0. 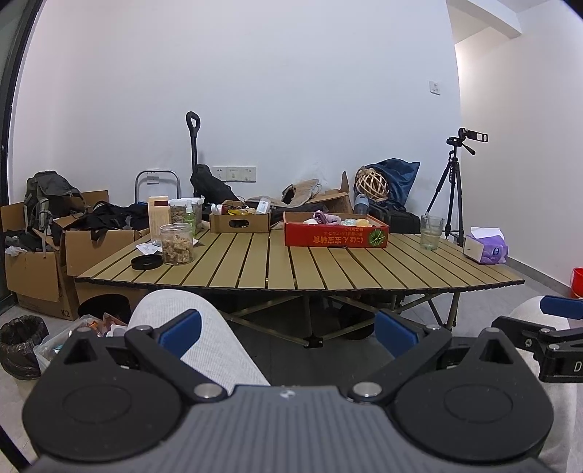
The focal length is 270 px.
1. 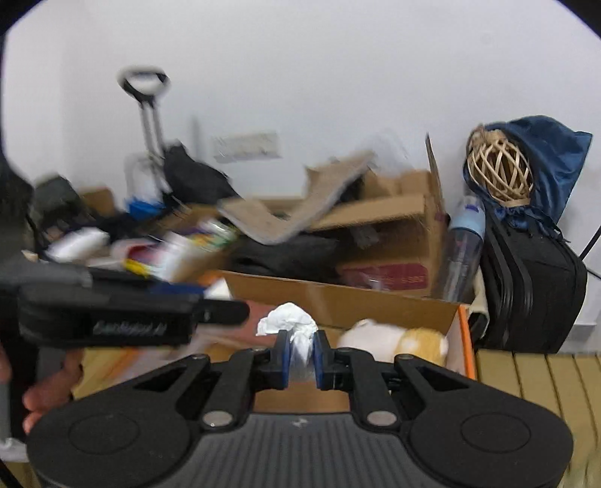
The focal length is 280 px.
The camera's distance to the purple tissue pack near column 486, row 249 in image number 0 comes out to 26.1 in.
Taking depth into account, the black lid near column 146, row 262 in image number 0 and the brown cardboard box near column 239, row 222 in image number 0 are 16.4 in apart.
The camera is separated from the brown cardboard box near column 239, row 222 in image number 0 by 38.1 in.
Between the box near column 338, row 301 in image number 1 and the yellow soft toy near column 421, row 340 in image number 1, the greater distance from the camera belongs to the box.
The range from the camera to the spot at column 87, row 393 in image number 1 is 11.0 in.
